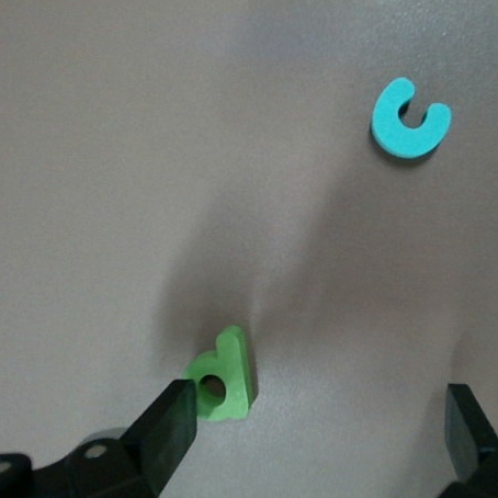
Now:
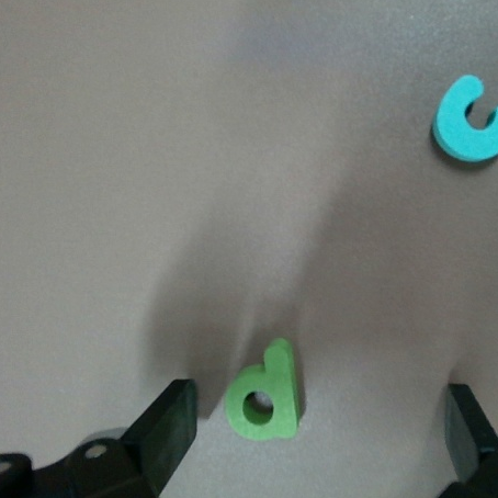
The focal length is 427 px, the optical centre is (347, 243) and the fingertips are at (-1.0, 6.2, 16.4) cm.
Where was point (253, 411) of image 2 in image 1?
[208, 394]
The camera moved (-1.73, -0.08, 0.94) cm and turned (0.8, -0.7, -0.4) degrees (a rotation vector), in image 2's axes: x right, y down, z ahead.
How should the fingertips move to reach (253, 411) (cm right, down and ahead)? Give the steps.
Match in image 1: (208, 394)
Lens distortion: small
With the camera's turn undone = (208, 394) rotated by (-0.8, 0.7, 0.4) degrees = (212, 399)
Shift in x = 212 - 253 = -41 px
Pixels from centre = 212 - 347 = -135 px
Depth = (focal length × move right - pixels from centre × move ahead) / shift = (427 × (-1.73) - (-135) × 0.94) / (-41) = (-738.71 - (-126.9)) / (-41) = -611.81 / (-41) = 14.9 cm
Right of the camera = (x - centre x) × depth / focal length = (253 - 347) × 14.9 / 427 = -3.3 cm
Down from the camera = (y - centre y) × depth / focal length = (411 - 243) × 14.9 / 427 = 5.9 cm
Offset = (right, down, depth) - fingertips = (-3.3, 5.9, 14.9) - (-1.0, 6.2, 16.4) = (-2.3, -0.3, -1.5) cm
If I closed now, would that point be between the fingertips? maybe
